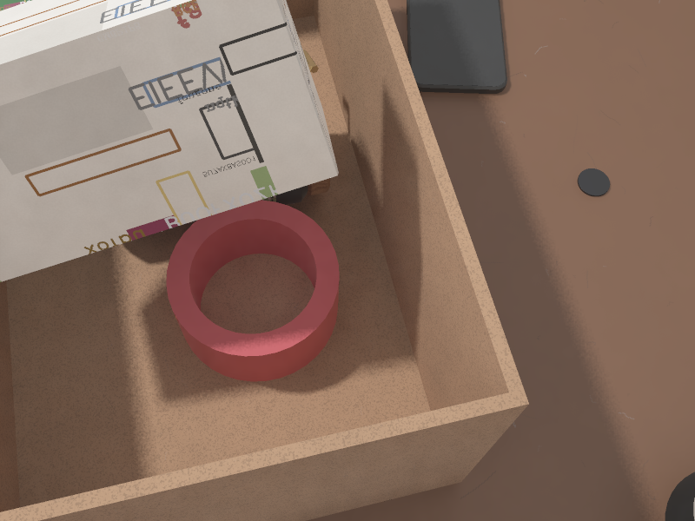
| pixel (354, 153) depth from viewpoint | 0.566 m |
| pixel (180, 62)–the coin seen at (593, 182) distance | 0.348 m |
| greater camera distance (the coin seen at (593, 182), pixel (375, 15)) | The coin seen at (593, 182) |
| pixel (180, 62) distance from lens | 0.315 m |
